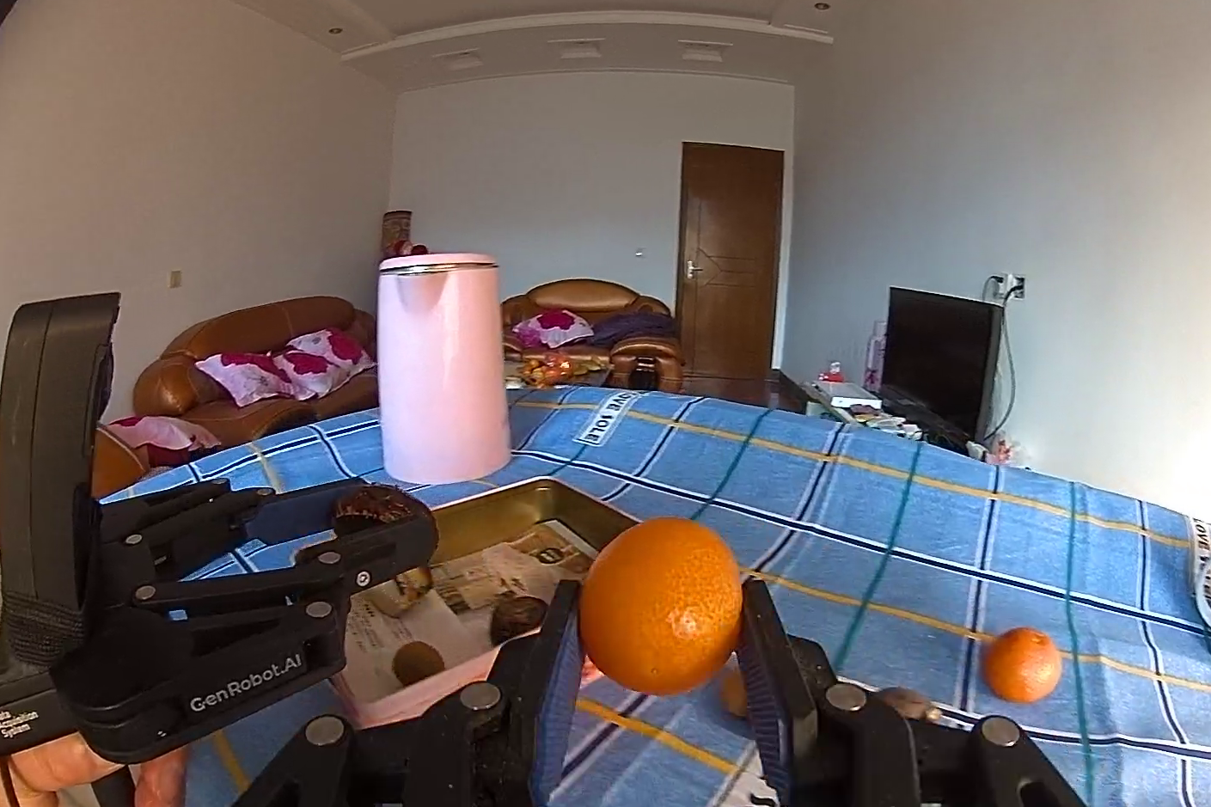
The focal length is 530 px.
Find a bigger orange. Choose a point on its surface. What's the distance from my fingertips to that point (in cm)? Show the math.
Where the fingertips would meet: pixel (661, 604), depth ≈ 12.9 cm
Bigger orange: pixel (662, 589), depth ≈ 10.1 cm
Ahead = object depth − fingertip depth = 10.1 − 12.9 = -2.8 cm
Right of the fingertips ≈ 0.0 cm
Down from the fingertips ≈ -1.1 cm
Straight-line distance = √(ahead² + right² + down²) = √((-2.8)² + 0.0² + (-1.1)²) = 3.0 cm
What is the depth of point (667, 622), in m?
0.099
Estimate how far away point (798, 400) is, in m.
3.793
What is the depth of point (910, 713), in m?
0.175
